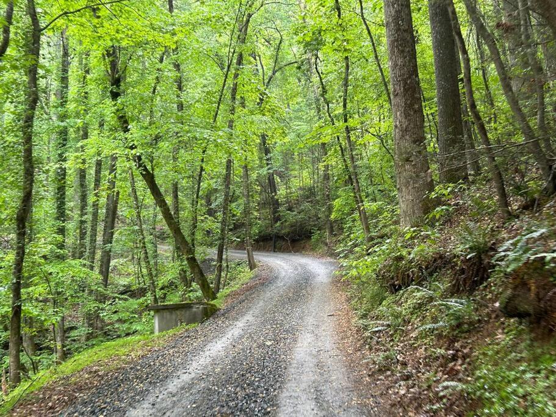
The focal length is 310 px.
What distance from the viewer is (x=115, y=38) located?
30.3ft

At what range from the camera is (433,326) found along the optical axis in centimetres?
427

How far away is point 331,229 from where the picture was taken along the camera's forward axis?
73.9 ft

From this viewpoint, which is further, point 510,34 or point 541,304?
point 510,34

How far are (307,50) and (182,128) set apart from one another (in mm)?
5837

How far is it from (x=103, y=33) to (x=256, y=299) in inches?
371

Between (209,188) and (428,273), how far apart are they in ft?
38.0

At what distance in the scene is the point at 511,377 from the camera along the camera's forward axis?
2869 millimetres

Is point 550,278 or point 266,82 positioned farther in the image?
point 266,82

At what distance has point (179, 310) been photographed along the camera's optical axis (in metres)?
9.97

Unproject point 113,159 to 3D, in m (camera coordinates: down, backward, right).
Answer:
(-2.51, -16.17, -8.47)

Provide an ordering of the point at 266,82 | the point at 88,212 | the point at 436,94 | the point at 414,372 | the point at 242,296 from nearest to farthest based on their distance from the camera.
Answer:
the point at 414,372 < the point at 436,94 < the point at 242,296 < the point at 88,212 < the point at 266,82

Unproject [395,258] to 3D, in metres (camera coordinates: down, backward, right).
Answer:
(1.05, -6.59, 2.45)

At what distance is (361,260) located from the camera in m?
7.32

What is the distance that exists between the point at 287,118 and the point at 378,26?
1411 centimetres

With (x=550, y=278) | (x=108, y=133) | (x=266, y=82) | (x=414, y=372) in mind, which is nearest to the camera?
(x=550, y=278)

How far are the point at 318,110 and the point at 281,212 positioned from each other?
12.1 metres

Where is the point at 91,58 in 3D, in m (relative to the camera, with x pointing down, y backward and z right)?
(-5.34, -11.23, -6.67)

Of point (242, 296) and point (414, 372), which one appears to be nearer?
point (414, 372)

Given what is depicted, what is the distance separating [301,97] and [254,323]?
840 inches

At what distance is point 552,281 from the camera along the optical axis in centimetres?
295

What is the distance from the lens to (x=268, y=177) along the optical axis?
95.3ft

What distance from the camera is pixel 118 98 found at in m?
10.1
